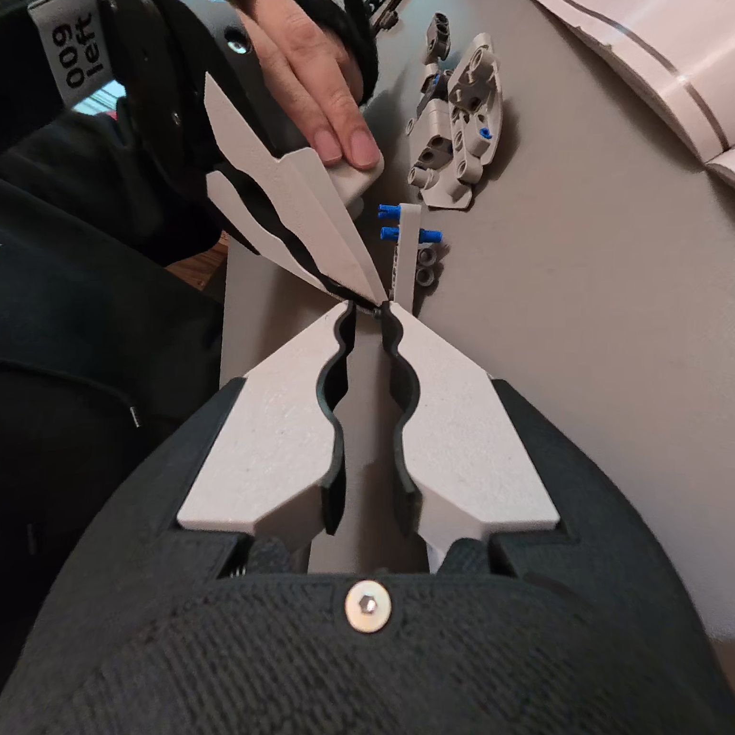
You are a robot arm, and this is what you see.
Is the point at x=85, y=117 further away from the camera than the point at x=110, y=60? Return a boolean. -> True
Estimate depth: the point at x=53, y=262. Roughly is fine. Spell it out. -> Twenty-eight centimetres
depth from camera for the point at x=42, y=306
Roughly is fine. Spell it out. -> Twenty-six centimetres
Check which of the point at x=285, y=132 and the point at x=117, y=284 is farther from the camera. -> The point at x=117, y=284
